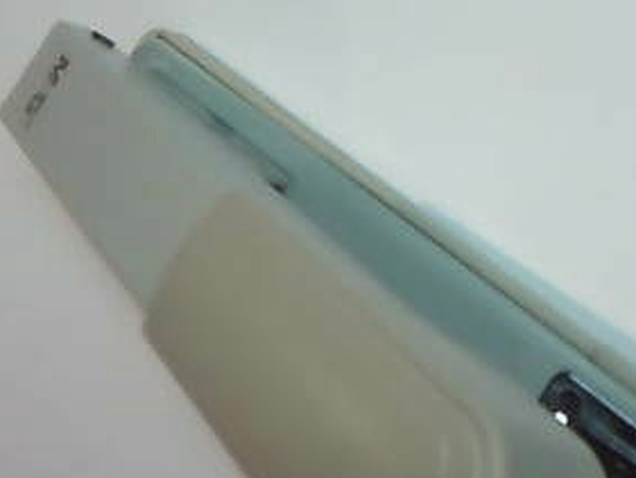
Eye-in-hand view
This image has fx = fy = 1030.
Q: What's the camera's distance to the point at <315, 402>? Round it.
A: 12 centimeters
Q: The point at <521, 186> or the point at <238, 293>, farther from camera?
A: the point at <521, 186>
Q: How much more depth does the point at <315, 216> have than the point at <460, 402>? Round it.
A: 7 centimeters
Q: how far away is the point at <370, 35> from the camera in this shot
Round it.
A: 20 centimeters
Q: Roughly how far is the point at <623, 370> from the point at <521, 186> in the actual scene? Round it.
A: 4 centimeters
